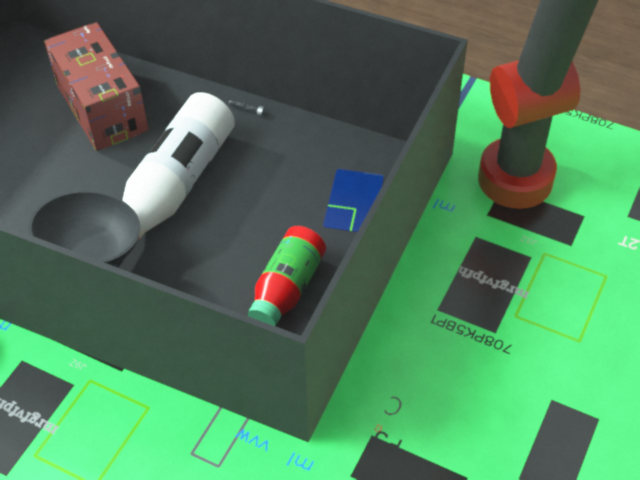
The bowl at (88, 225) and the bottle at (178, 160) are 120mm apart.
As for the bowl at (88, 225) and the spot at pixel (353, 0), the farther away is the spot at pixel (353, 0).
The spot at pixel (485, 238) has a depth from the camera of 1109mm.
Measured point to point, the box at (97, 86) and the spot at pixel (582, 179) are 552mm apart.
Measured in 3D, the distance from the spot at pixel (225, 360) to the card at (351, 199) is 301mm.
